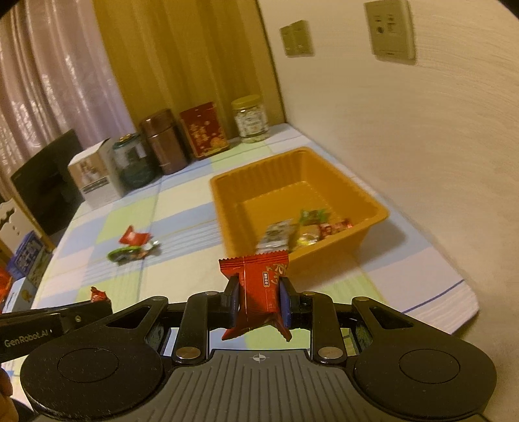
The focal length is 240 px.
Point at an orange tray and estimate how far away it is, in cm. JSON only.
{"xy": [260, 194], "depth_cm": 49.5}
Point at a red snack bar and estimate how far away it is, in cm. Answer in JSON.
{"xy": [96, 295], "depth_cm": 17.0}
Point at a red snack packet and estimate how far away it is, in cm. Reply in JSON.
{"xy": [258, 273], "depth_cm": 14.3}
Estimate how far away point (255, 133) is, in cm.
71.2
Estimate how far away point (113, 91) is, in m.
1.210
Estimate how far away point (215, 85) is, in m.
0.685
